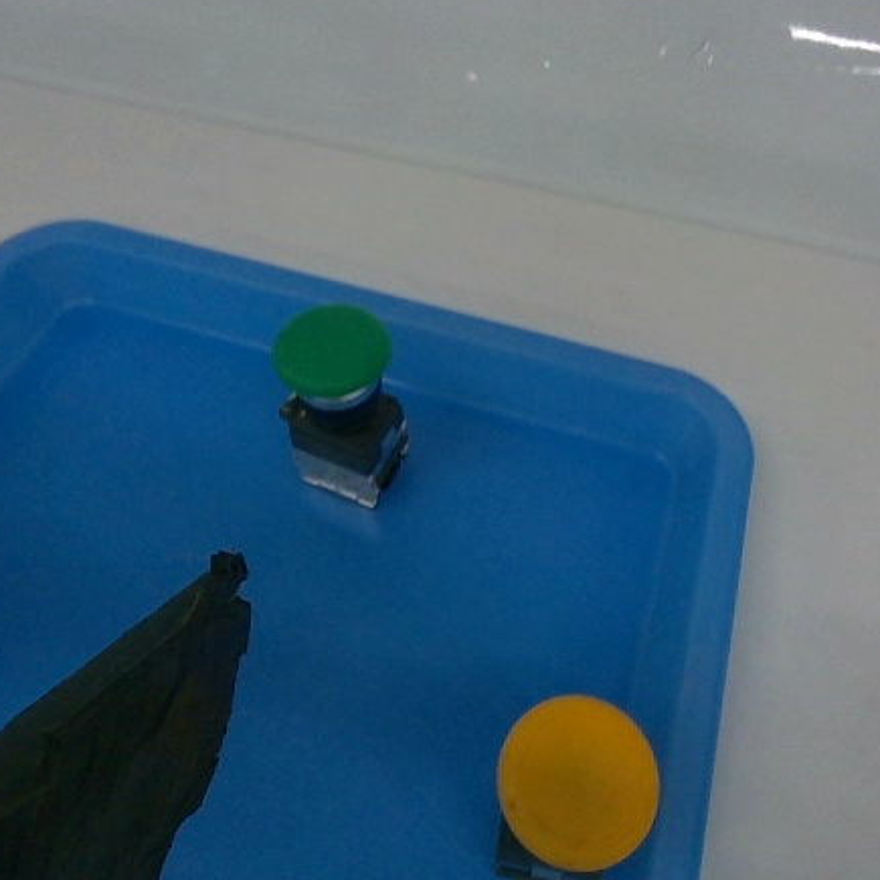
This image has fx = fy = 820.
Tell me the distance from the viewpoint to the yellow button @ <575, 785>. 0.196 meters
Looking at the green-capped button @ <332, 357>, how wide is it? 0.040 meters
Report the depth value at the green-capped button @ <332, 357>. 0.271 meters
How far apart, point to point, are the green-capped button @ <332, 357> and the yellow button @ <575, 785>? 0.151 meters
